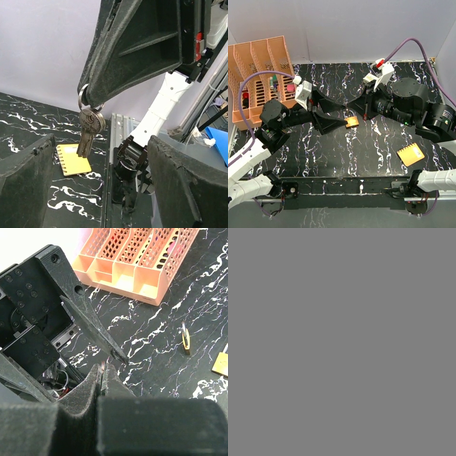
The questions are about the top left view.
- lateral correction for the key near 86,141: left
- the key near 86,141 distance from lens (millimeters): 146
